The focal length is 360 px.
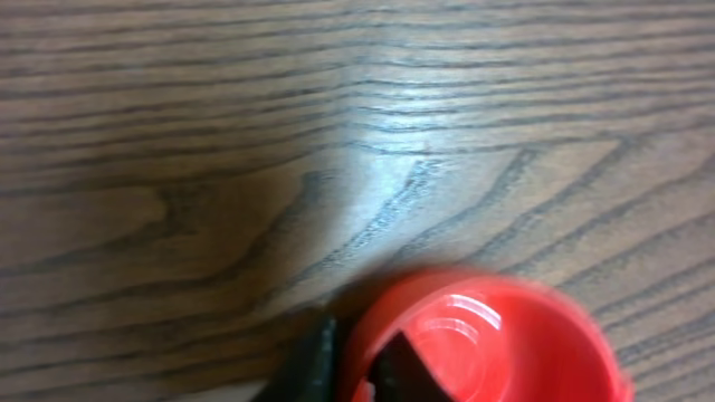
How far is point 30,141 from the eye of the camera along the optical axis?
0.281ft

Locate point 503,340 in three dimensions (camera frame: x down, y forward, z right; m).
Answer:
(0.040, 0.105, 0.042)

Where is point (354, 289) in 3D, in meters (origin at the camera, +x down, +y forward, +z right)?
(0.024, 0.100, -0.001)

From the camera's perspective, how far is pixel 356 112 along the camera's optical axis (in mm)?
96

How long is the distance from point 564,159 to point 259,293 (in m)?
0.095

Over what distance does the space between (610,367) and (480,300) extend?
0.141 feet

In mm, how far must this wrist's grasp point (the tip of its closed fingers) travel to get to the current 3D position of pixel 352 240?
23

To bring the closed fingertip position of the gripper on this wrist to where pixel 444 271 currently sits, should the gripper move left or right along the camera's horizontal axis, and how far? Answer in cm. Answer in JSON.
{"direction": "right", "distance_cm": 2.5}

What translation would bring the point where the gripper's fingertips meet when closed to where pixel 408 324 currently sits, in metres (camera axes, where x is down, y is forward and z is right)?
(-0.001, 0.003, 0.014)

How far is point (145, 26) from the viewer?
8.7 cm

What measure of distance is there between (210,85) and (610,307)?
0.436ft

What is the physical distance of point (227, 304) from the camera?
95 millimetres

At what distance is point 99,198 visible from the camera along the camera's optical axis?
3.49 inches

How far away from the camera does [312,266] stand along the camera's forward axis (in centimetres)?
9.7

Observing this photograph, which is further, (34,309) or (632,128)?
(632,128)

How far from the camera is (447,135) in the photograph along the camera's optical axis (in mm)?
100

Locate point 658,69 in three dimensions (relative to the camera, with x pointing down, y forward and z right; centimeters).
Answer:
(-4.0, 10.9, 9.1)

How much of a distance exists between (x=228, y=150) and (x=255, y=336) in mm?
50

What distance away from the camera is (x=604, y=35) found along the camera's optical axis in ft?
0.346

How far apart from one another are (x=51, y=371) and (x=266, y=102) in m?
0.086

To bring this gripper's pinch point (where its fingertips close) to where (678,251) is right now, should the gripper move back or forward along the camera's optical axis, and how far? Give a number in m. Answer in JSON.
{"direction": "forward", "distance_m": 0.019}

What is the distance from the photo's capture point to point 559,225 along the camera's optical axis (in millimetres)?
107
